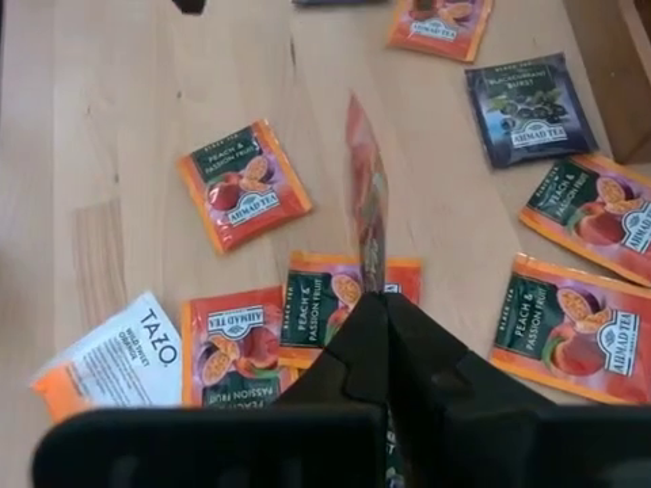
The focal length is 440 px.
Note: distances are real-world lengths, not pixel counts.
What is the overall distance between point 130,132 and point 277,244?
0.468 ft

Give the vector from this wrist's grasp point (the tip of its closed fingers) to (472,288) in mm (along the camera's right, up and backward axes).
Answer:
(68, -7, -137)

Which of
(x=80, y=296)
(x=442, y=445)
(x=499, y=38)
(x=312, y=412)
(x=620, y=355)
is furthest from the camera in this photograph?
(x=499, y=38)

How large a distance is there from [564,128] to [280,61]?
0.650 ft

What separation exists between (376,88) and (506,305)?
0.166 meters

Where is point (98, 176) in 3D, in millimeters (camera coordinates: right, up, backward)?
(-156, 46, -308)

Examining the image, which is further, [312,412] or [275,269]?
[275,269]

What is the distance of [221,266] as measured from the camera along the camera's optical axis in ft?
0.890

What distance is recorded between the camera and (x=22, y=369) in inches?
10.52

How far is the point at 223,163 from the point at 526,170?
0.629ft

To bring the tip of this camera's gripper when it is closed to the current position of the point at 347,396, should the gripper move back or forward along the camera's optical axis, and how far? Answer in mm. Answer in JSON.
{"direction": "back", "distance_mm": 48}

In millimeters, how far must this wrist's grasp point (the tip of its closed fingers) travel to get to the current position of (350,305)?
138

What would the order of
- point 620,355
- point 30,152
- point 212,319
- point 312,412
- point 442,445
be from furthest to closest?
point 30,152 → point 212,319 → point 620,355 → point 442,445 → point 312,412

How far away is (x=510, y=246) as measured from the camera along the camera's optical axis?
0.251 meters

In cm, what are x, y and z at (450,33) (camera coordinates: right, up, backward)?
(8.7, 14.7, -30.3)

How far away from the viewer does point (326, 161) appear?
287 millimetres

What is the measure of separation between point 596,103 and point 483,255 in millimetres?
128

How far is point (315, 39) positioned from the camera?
1.062 ft

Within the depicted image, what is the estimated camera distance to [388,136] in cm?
28.8

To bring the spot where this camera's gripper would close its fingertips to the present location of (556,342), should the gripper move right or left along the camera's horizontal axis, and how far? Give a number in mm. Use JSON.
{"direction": "right", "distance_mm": 105}

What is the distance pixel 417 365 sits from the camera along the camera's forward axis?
0.071 meters

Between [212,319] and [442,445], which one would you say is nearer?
[442,445]

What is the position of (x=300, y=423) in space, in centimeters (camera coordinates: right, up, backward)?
(-0.2, -1.4, -3.5)

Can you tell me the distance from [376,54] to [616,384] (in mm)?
251

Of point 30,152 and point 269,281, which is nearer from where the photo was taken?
point 269,281

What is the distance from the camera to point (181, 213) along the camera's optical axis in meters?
0.289

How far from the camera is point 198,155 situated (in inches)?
11.66
